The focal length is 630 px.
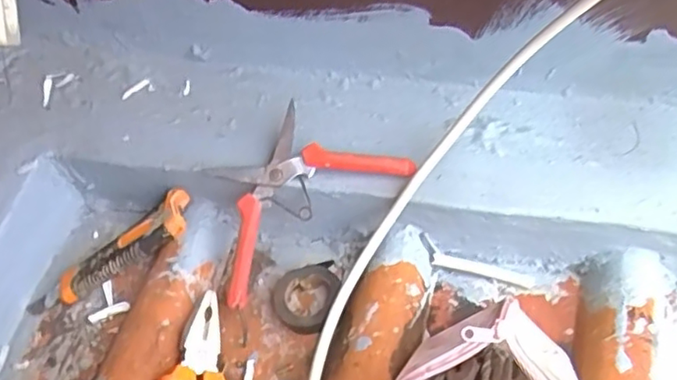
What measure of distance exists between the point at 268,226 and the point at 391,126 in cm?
14.6

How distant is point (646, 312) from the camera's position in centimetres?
46.5

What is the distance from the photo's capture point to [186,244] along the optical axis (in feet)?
1.794

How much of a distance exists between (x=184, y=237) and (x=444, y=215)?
0.740 feet

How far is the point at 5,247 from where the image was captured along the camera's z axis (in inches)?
20.87

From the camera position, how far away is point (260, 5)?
1.812 feet

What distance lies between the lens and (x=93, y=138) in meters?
0.574

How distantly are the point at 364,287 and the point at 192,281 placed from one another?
0.481ft

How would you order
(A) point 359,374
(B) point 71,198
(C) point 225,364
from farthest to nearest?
1. (B) point 71,198
2. (C) point 225,364
3. (A) point 359,374

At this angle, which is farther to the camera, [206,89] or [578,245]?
[206,89]

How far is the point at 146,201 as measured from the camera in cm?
61.1

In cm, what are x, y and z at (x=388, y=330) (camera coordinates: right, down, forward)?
(3.8, 10.8, 48.1)

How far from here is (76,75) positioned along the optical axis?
0.615 m

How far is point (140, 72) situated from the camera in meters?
0.612

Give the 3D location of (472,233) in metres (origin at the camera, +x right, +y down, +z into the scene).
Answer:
(0.112, 0.037, 0.527)

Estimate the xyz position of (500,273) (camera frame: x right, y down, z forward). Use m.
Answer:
(0.139, 0.072, 0.538)

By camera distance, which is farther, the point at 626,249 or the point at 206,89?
the point at 206,89

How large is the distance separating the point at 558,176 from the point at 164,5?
0.382 metres

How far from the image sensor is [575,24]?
499 millimetres

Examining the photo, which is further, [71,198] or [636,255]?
[71,198]

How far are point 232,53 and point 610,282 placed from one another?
0.387m

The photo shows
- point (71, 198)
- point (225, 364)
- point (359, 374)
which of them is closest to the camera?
point (359, 374)

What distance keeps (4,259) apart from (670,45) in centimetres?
57.1
